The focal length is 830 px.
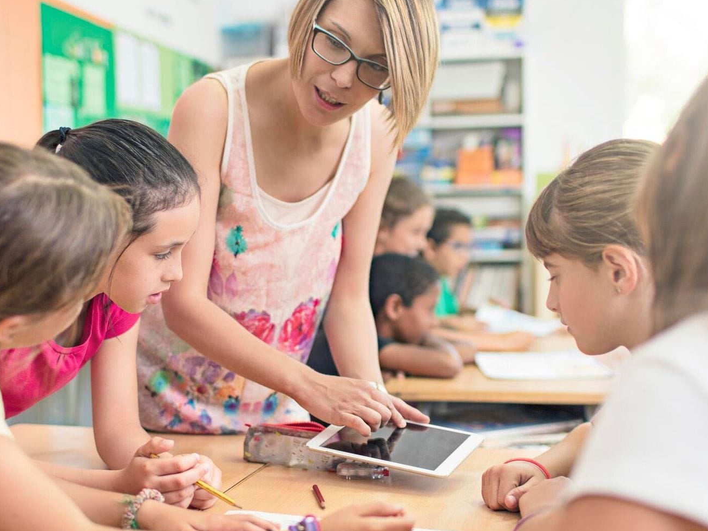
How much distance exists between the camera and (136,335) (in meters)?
1.37

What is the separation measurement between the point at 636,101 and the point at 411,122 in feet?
14.1

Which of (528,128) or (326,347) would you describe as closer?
(326,347)

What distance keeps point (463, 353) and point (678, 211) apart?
87.1 inches

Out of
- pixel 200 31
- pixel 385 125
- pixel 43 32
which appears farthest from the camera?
pixel 200 31

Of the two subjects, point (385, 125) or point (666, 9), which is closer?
point (385, 125)

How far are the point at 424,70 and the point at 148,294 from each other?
570 millimetres

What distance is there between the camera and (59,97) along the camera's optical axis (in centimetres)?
320

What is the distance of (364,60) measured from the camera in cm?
133

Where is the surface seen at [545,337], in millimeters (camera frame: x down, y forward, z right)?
(293, 3458, 776)

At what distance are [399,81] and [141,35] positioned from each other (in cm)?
296

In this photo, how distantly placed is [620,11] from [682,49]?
17.8 inches

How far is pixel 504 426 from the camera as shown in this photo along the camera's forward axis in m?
2.41

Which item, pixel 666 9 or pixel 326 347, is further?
pixel 666 9

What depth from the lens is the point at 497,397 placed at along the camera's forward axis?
2.35 metres

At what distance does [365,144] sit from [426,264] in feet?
4.20

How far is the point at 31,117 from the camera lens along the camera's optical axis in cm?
303

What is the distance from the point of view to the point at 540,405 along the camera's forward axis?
271 centimetres

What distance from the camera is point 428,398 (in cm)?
235

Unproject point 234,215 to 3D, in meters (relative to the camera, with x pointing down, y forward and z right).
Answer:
(-0.09, 1.50, -0.22)

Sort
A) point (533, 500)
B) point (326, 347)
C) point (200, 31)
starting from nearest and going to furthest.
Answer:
1. point (533, 500)
2. point (326, 347)
3. point (200, 31)

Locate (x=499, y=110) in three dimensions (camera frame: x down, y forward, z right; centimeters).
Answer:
(-91, 494, 85)

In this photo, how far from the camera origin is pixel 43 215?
0.80 m
